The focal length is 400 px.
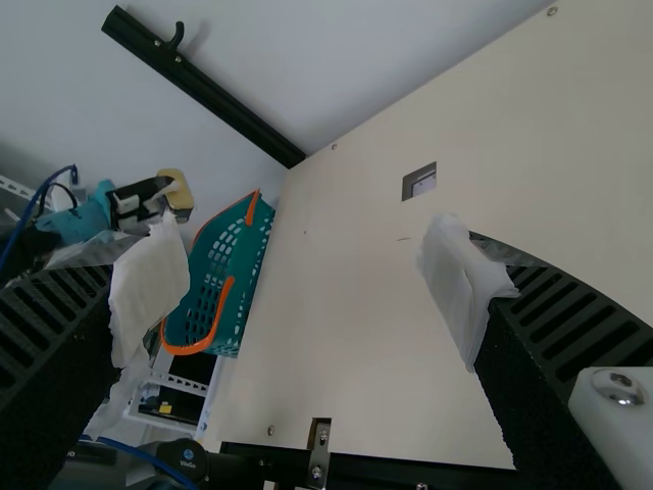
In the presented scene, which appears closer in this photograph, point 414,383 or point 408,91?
point 414,383

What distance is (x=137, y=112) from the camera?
0.954m

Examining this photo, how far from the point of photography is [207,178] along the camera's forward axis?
112.5 centimetres

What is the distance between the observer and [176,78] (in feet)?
2.603

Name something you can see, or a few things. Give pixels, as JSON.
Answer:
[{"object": "white mount", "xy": [611, 423]}, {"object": "silver screw", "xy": [617, 387]}]

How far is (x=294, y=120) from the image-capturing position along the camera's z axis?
0.896 meters

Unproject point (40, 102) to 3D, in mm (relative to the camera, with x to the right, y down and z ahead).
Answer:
(-708, -351, 976)

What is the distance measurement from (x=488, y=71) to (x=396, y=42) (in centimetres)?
18.6

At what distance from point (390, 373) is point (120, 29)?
75.8 cm

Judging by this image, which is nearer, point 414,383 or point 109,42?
point 414,383

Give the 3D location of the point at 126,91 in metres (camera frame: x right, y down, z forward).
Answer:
(-0.457, -0.348, 0.901)

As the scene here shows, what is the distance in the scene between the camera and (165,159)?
3.562ft

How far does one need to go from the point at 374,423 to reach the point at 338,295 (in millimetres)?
205

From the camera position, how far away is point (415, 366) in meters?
0.462

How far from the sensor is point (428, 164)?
0.607 m

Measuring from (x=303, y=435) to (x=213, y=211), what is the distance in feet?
2.856

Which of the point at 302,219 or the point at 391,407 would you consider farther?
the point at 302,219

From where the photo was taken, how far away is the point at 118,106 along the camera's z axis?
945 mm
